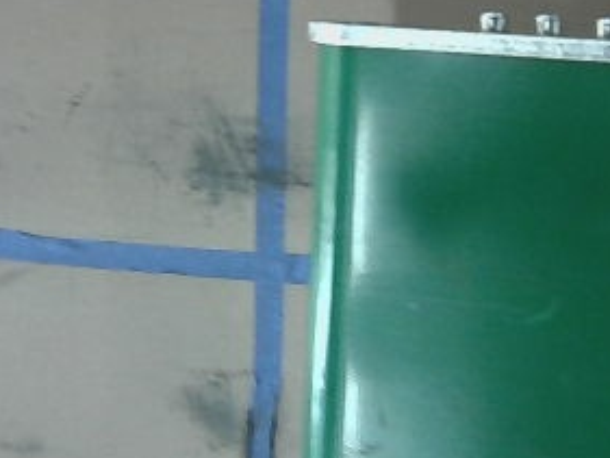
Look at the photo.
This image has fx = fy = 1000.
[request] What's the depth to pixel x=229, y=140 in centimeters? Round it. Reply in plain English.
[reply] Seen from the camera, pixel x=229, y=140 lies at a depth of 34 cm.
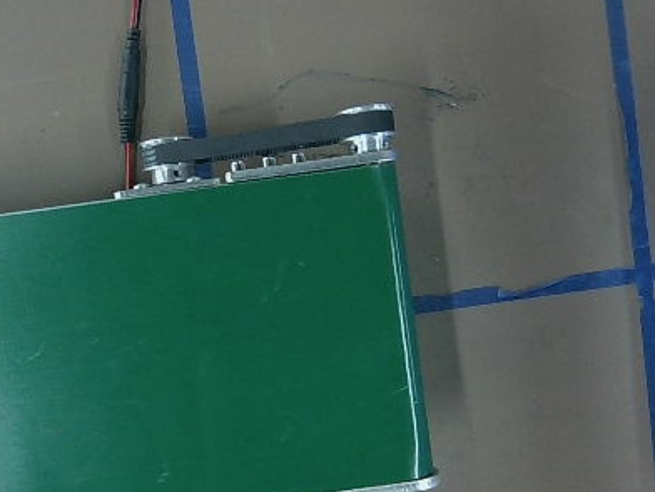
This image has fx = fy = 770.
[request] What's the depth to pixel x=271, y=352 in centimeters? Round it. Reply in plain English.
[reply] Seen from the camera, pixel x=271, y=352 lies at a depth of 37 cm.
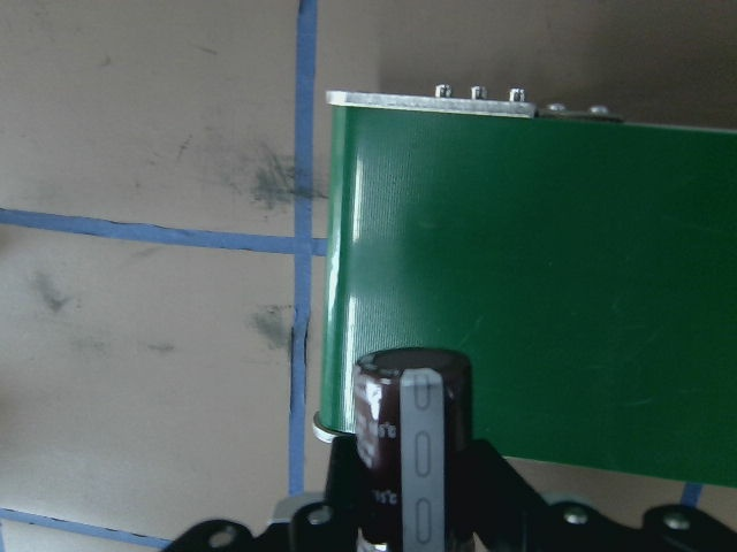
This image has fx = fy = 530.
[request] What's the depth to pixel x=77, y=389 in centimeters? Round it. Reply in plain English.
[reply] Seen from the camera, pixel x=77, y=389 lies at a depth of 37 cm.
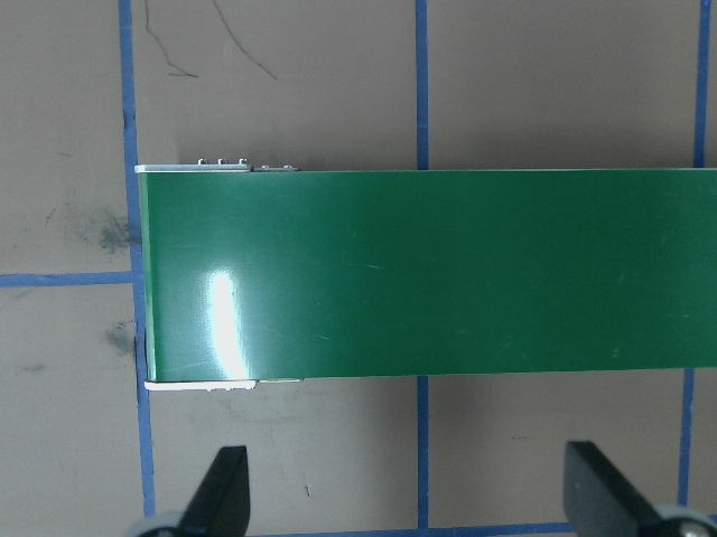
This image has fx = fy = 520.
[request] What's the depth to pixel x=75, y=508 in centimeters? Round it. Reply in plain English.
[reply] Seen from the camera, pixel x=75, y=508 lies at a depth of 45 cm.
